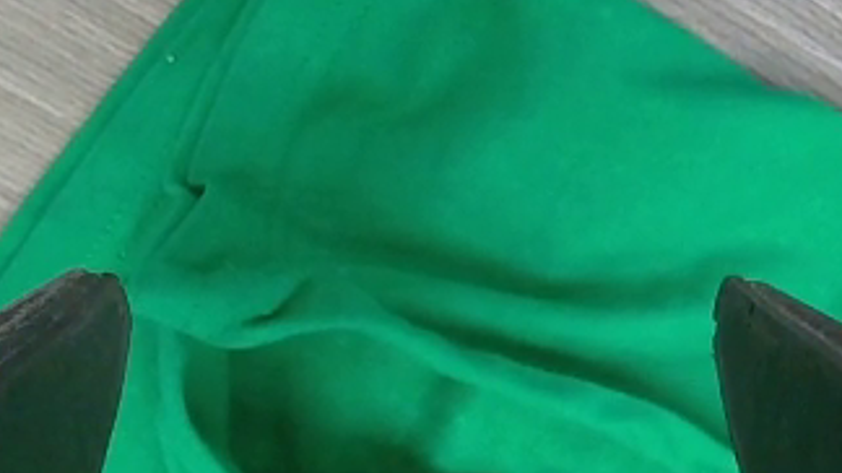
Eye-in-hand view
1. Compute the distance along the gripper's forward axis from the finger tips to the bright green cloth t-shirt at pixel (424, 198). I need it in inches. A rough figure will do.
3
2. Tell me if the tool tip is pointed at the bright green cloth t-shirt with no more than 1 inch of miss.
no
